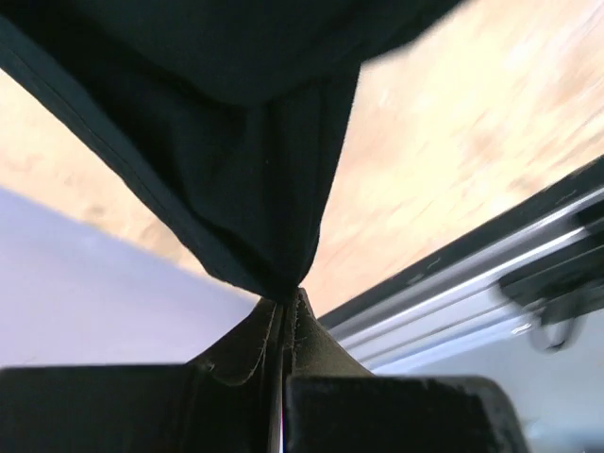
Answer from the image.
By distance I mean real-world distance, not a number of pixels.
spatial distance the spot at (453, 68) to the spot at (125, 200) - 21.6 cm.
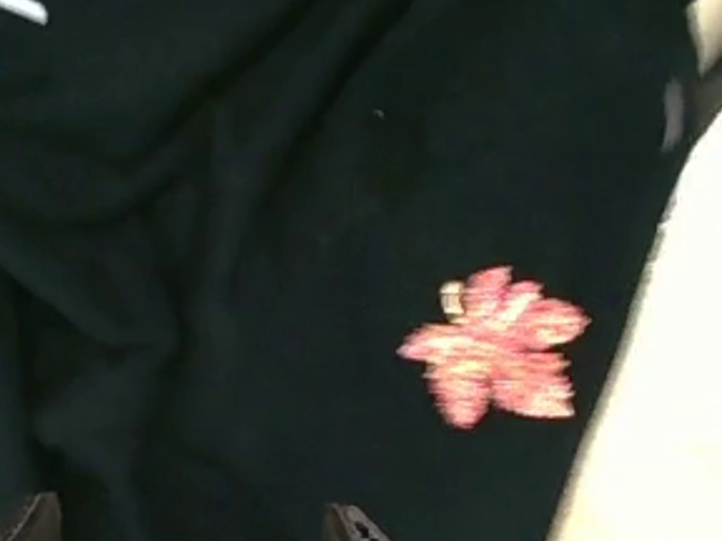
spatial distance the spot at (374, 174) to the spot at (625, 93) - 6.9 cm.
